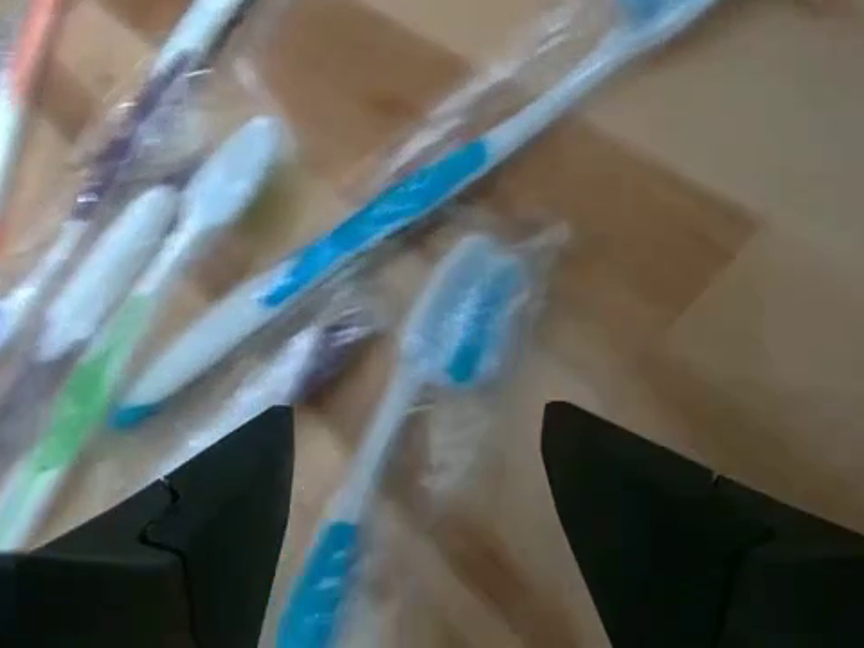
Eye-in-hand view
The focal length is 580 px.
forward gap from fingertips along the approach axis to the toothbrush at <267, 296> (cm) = 3.5
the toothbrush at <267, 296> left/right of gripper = left
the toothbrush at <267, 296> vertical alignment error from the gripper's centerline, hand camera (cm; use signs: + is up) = 1.3
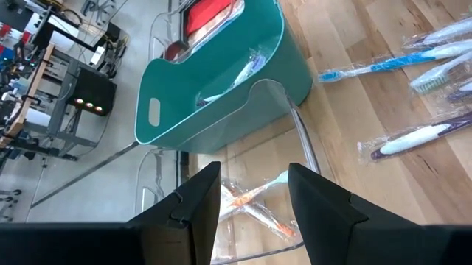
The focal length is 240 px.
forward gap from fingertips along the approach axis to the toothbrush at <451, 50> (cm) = 16.4
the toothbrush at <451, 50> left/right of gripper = right
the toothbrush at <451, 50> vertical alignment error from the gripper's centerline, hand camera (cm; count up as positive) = 5.4
